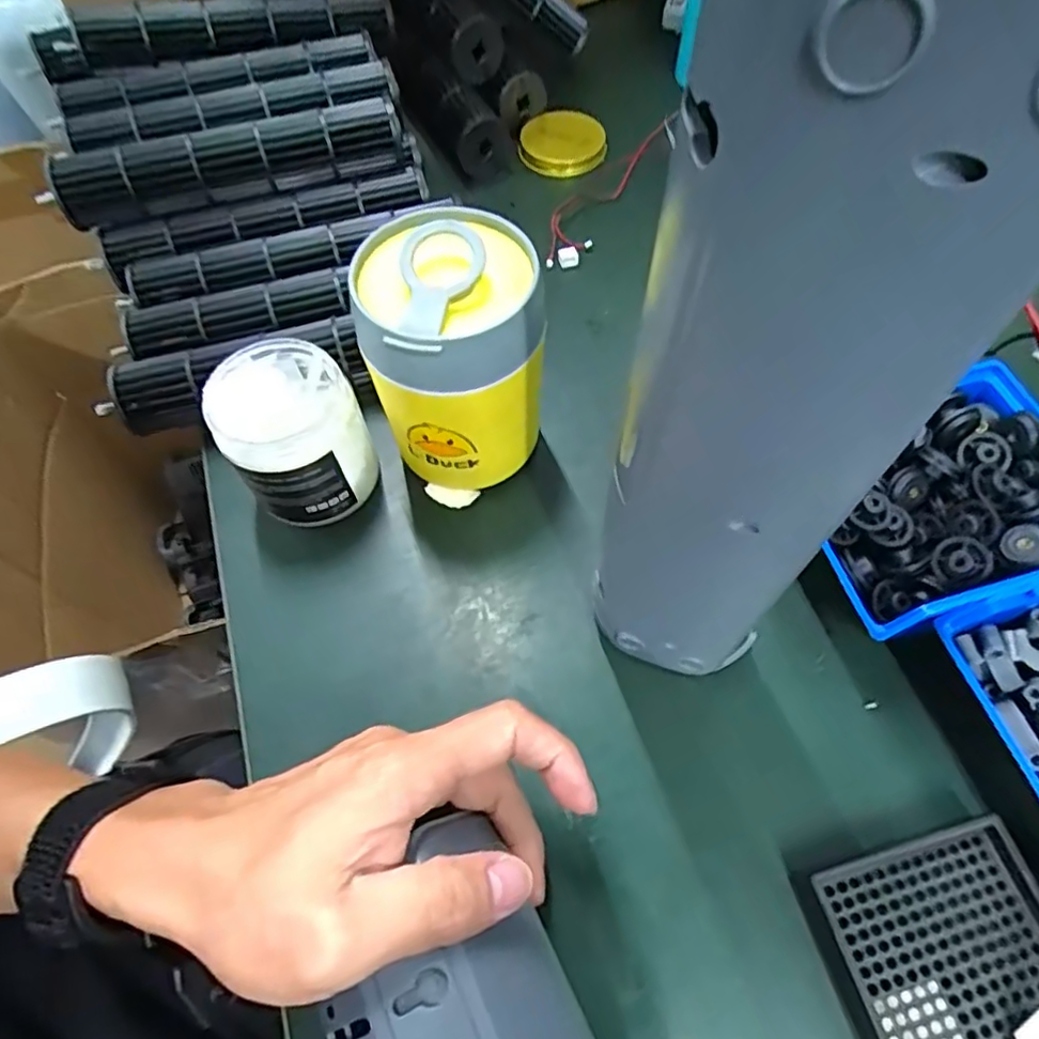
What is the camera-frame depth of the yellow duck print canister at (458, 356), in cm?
35.8
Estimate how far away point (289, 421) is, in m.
0.34
